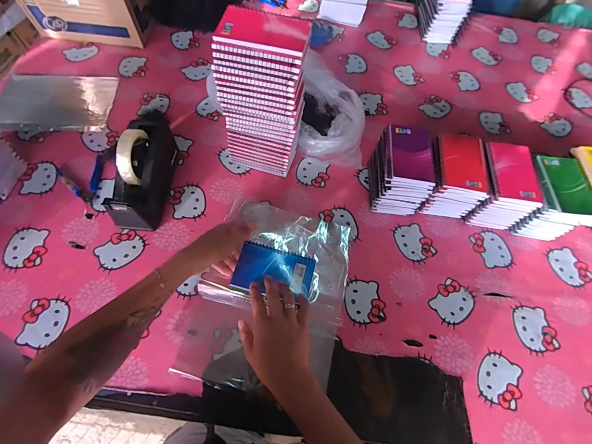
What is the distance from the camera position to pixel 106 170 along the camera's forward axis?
25.53 inches

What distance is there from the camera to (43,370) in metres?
0.322

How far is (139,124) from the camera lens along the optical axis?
1.962ft

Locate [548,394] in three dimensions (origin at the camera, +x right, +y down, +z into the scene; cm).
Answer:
(43.3, 29.6, 52.3)

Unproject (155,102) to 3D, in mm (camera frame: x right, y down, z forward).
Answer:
(-352, -298, 745)

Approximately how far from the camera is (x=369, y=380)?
504mm

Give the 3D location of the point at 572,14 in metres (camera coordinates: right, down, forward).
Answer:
(1.489, -1.118, 1.634)

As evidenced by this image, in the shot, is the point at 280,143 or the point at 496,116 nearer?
the point at 280,143

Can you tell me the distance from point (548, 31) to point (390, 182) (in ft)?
3.159

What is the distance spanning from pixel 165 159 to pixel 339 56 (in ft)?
1.964

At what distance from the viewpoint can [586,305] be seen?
0.598 metres

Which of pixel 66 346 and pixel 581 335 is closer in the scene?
pixel 66 346

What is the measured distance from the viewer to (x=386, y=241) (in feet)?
2.042

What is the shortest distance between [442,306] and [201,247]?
1.479ft

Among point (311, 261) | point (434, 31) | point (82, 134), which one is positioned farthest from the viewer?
point (434, 31)

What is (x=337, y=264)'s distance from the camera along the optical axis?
0.580 metres

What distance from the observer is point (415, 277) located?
1.945ft

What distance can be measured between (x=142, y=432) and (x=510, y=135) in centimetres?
165.6

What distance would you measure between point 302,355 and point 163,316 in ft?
0.875

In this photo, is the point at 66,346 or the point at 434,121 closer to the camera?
the point at 66,346

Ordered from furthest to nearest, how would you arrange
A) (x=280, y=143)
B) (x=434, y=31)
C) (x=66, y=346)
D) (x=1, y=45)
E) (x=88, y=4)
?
(x=1, y=45)
(x=434, y=31)
(x=88, y=4)
(x=280, y=143)
(x=66, y=346)

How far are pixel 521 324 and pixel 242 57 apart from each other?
67.7 centimetres

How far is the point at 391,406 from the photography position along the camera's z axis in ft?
1.617
